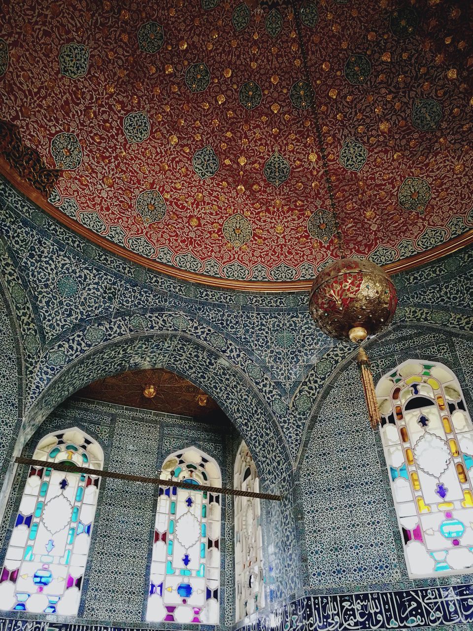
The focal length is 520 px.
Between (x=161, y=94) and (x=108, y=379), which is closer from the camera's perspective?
(x=161, y=94)

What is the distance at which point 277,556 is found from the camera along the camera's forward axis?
4.91 metres

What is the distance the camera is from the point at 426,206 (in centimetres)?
530

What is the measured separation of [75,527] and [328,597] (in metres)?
2.80

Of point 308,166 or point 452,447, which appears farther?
point 308,166

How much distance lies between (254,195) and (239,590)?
4.28m

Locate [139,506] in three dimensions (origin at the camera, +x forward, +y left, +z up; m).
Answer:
(5.93, 1.11, -2.19)

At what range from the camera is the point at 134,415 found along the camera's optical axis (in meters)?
6.58

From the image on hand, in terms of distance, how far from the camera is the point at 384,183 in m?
5.37

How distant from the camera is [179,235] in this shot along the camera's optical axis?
5531mm

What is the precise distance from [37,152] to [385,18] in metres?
3.36

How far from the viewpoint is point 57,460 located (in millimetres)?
5941

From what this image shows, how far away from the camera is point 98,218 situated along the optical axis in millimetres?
5117

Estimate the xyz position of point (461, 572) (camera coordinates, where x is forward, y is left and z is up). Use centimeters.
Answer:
(395, -171, -195)

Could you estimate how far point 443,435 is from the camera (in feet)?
15.5

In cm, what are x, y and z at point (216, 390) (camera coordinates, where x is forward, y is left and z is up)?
(568, 22, -82)

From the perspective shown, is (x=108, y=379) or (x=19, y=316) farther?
(x=108, y=379)

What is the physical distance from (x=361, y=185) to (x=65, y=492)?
4644 mm

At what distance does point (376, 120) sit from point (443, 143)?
68 centimetres

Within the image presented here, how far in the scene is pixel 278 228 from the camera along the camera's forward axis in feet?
18.6

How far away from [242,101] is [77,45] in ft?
5.23
